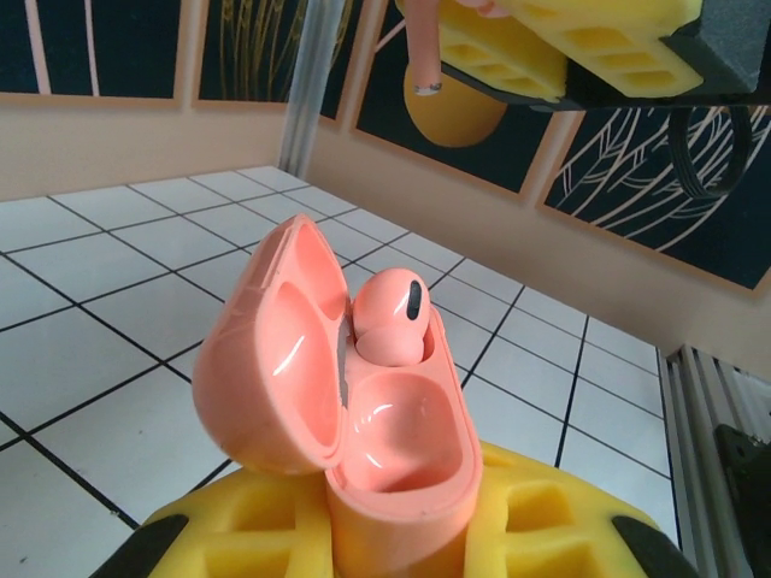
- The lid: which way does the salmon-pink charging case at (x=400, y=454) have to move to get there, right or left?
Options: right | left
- left
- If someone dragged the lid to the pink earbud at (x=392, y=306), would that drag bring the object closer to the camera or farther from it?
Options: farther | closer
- farther
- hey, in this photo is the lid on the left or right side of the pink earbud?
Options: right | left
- left
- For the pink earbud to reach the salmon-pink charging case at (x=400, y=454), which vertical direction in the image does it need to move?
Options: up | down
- down
